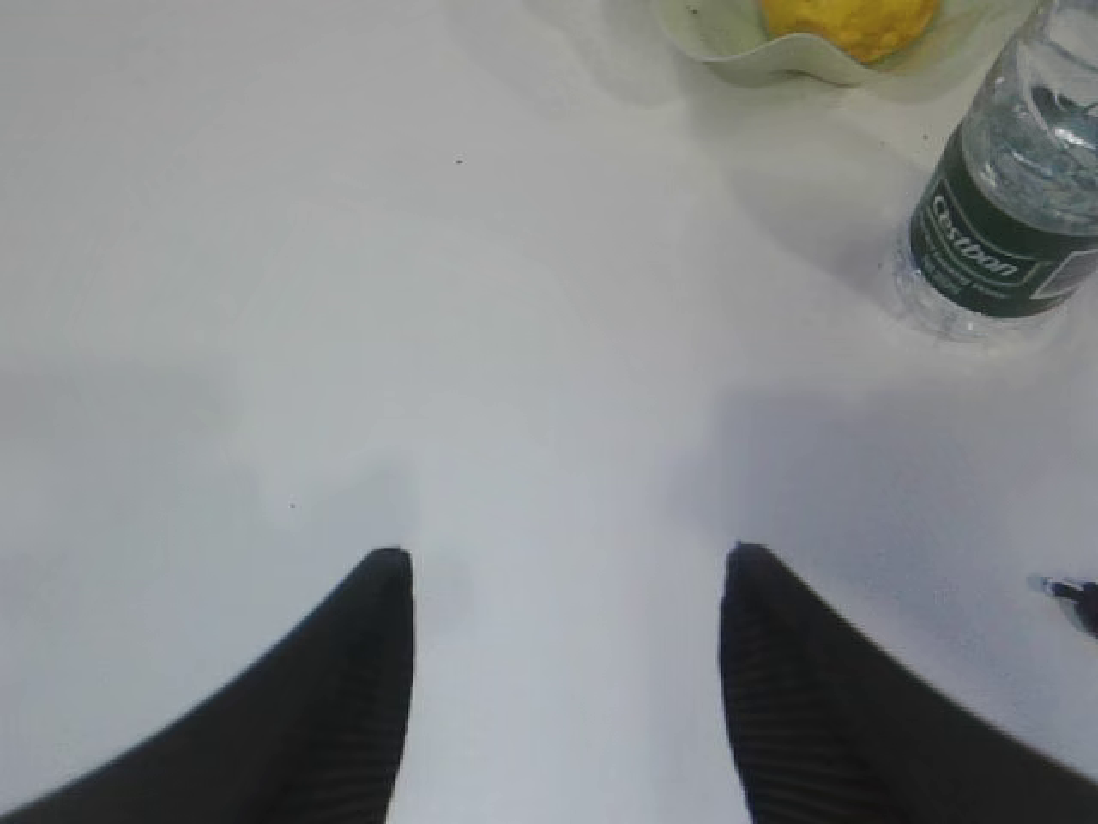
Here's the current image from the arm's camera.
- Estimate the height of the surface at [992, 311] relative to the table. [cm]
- It's 3.2 centimetres up.
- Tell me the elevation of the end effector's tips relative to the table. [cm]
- The drop is 17.9 centimetres.
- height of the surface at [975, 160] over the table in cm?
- It's 8.4 centimetres up.
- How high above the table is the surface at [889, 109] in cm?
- Its height is 0.0 centimetres.
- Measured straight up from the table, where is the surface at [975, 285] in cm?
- It's 4.5 centimetres up.
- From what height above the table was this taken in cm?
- It's 30.2 centimetres up.
